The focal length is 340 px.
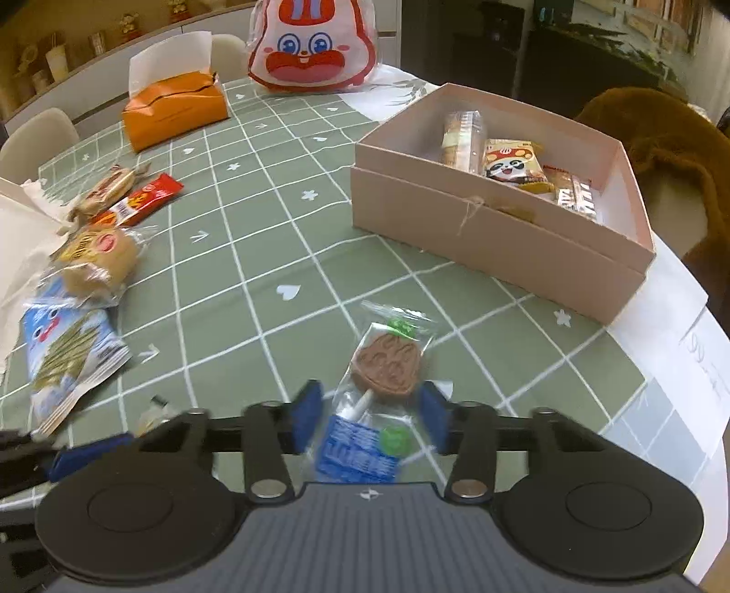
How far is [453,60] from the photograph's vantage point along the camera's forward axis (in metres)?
1.931

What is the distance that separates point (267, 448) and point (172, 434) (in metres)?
0.027

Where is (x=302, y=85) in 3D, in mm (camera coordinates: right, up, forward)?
(-104, 352, 448)

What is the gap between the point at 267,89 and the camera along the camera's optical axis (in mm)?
458

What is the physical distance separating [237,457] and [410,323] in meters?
0.120

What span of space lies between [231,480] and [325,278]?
0.443ft

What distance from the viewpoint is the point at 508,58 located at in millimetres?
1639

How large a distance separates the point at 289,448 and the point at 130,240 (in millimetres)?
234

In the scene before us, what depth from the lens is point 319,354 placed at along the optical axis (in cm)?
18.5

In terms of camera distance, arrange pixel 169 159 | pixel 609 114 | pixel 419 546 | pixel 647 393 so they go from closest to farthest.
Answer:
pixel 419 546 < pixel 647 393 < pixel 169 159 < pixel 609 114

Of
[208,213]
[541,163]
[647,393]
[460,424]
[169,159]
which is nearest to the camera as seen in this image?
[460,424]

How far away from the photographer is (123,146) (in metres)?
0.415

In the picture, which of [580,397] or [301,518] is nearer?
[301,518]

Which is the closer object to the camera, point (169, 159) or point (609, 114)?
point (169, 159)

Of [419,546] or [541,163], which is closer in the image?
[419,546]

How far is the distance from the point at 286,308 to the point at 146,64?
18.56 inches

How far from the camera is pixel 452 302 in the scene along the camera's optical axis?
0.674ft

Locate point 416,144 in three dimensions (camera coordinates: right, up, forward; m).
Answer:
(0.043, 0.147, 0.277)

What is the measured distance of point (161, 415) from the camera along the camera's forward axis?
15.8 cm

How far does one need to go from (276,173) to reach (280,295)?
158mm

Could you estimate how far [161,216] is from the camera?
272 mm

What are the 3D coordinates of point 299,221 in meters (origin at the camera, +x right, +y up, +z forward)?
(-0.054, 0.069, 0.257)

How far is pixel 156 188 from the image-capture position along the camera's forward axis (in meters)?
0.289
